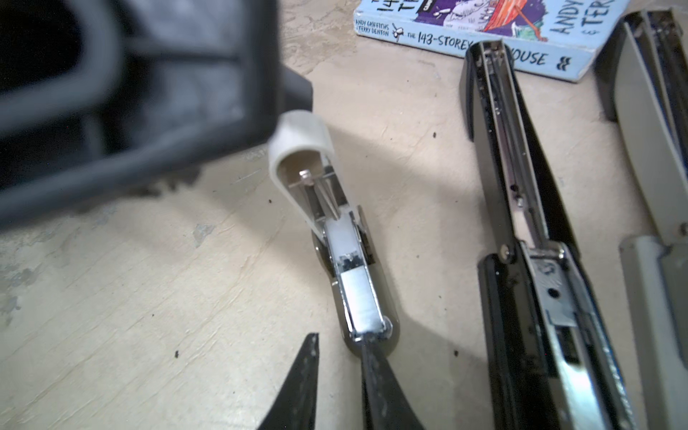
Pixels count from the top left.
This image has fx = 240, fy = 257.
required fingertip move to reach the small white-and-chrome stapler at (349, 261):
1 centimetre right; 2 centimetres up; 3 centimetres forward.
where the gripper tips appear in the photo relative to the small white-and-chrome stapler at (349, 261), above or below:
Below.
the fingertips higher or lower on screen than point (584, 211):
Lower.
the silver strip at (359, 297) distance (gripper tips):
2 centimetres.
